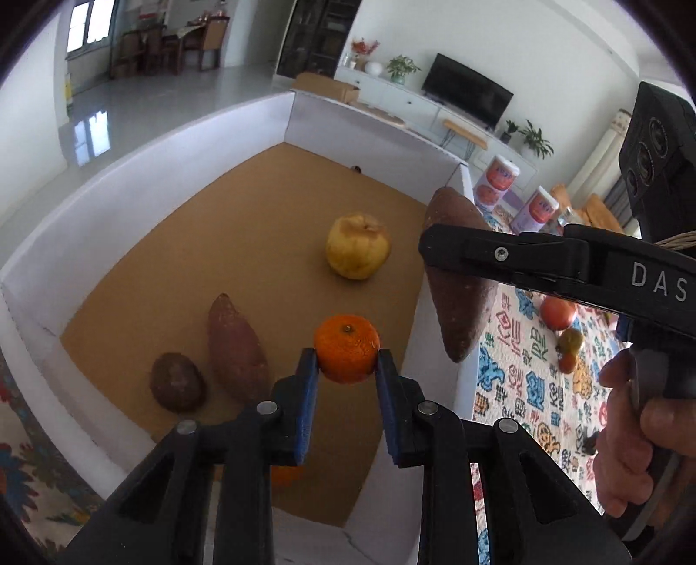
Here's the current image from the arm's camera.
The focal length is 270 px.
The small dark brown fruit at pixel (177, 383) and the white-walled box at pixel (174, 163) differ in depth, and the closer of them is the small dark brown fruit.
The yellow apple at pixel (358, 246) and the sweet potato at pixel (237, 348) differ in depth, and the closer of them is the sweet potato.
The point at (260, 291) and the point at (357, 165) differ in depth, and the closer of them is the point at (260, 291).
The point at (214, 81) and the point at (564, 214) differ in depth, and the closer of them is the point at (564, 214).
